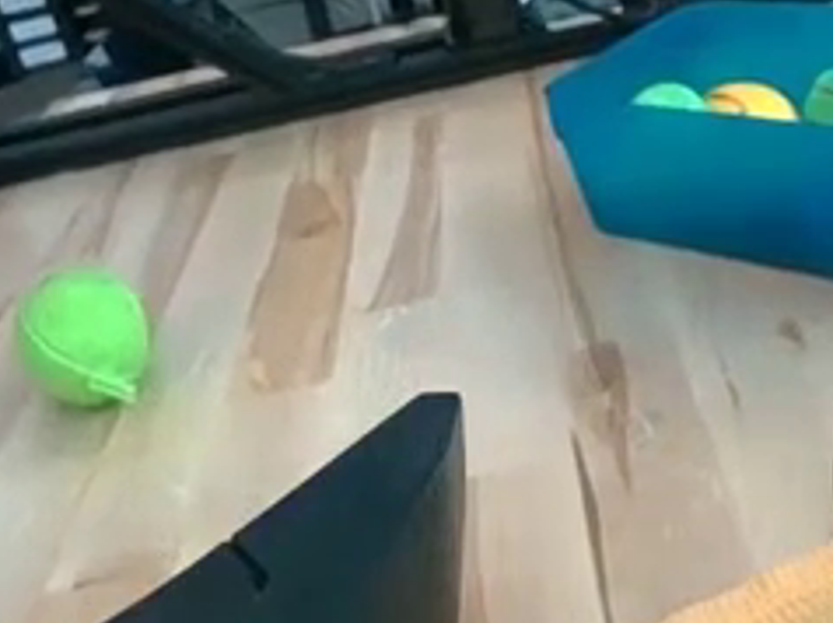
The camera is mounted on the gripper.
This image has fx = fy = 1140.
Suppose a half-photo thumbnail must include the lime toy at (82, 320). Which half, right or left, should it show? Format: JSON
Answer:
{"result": "left"}
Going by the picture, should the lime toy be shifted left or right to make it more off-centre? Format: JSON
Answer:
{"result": "left"}
